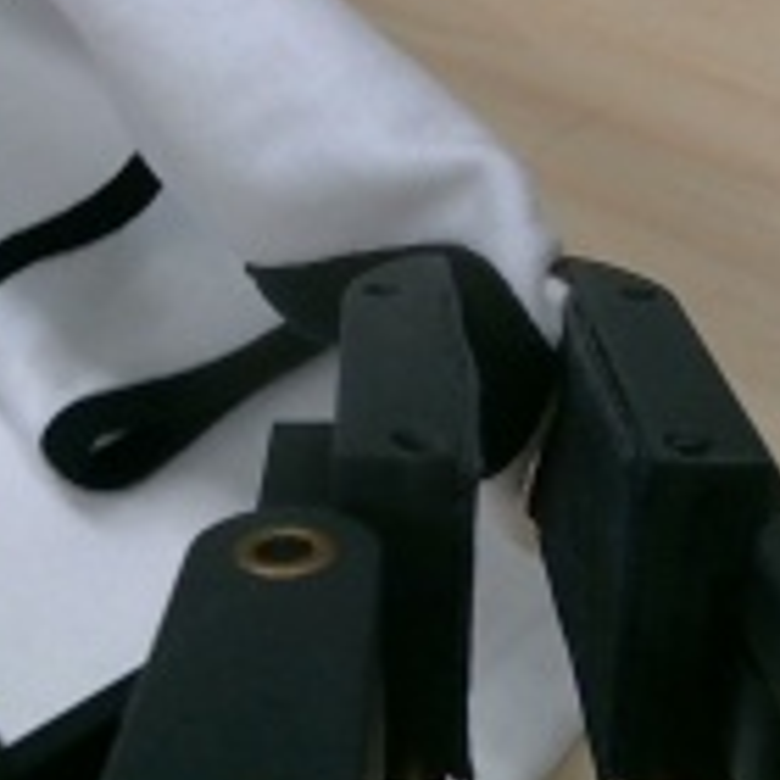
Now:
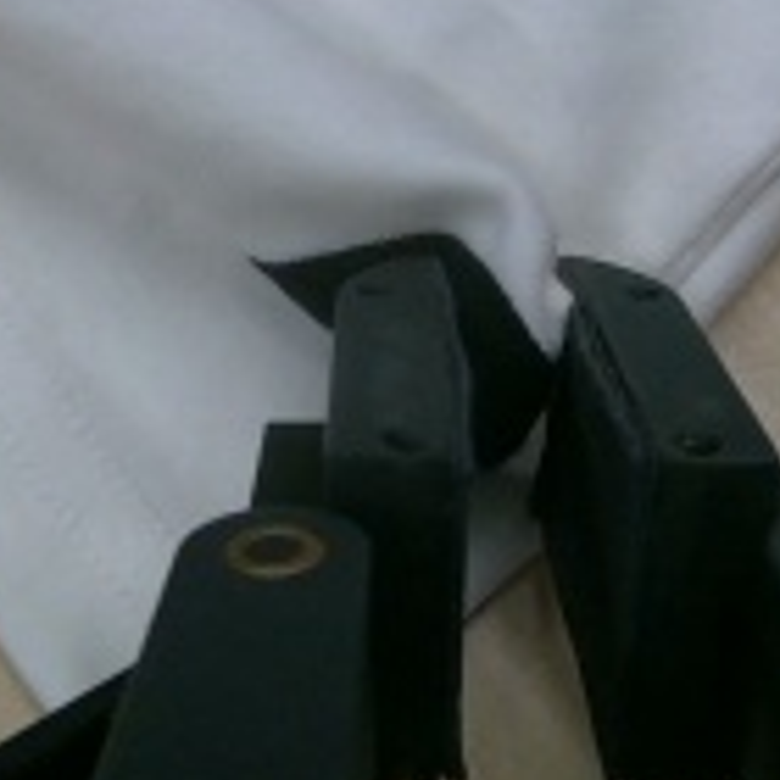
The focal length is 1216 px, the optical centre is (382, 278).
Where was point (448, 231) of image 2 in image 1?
moved
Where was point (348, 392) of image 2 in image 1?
on the gripper
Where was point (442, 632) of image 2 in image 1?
on the gripper
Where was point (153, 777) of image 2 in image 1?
on the gripper
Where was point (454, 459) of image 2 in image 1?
on the gripper
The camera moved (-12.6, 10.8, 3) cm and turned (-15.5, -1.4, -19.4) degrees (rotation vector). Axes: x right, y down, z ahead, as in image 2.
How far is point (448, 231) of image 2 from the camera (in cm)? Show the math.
Match in image 1: it moved, so can't triangulate
Depth ≈ 10.1 cm
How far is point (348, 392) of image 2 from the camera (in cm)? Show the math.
Match in image 1: it moves with the camera, so can't triangulate
Depth ≈ 8.0 cm
